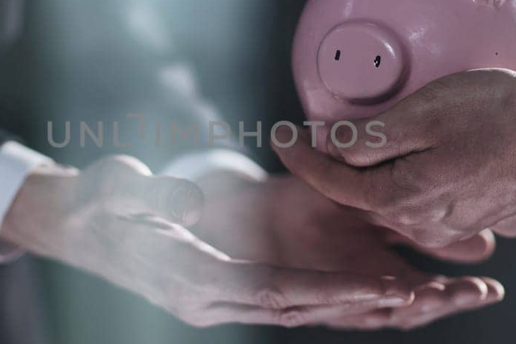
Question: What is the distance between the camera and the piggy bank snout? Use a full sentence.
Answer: The distance from the camera to the piggy bank snout comes out to 42.9 cm.

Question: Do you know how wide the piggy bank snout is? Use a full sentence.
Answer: The true width of the piggy bank snout is 3.3 cm.

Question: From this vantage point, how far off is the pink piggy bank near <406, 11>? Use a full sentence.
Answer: The distance from the camera to the pink piggy bank near <406, 11> comes out to 42.9 cm.

